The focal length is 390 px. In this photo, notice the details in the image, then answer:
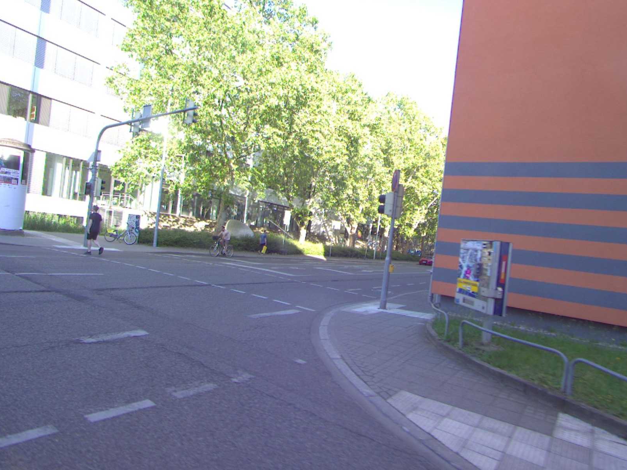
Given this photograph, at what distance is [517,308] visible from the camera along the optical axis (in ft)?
24.6

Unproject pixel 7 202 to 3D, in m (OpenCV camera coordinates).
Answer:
(-13.72, -1.39, 18.17)

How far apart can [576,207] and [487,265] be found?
310 cm

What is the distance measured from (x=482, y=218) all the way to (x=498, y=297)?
124 inches

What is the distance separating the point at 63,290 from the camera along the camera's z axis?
25.1 ft

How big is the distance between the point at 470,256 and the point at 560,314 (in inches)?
110

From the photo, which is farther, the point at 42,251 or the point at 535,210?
the point at 42,251

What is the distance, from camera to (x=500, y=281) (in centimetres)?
517

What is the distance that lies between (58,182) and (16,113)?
6251 mm

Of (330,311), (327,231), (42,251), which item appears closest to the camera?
(330,311)

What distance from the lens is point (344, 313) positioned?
28.8 feet

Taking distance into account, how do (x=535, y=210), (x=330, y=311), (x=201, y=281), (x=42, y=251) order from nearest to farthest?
(x=535, y=210) → (x=330, y=311) → (x=201, y=281) → (x=42, y=251)

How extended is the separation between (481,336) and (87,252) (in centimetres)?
1436

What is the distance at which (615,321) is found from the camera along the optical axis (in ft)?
21.7

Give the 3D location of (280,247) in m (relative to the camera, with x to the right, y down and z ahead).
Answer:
(-2.61, 1.01, 31.73)

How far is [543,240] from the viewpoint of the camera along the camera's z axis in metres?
7.32

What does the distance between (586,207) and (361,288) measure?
345 inches

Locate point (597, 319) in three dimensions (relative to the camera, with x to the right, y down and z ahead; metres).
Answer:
(5.19, 1.49, 6.76)

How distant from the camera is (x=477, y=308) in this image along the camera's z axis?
217 inches

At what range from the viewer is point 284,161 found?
33.9m

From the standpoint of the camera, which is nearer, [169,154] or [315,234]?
[169,154]

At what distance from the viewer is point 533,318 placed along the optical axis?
7452 mm

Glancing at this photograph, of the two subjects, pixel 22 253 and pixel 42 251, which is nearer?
pixel 22 253
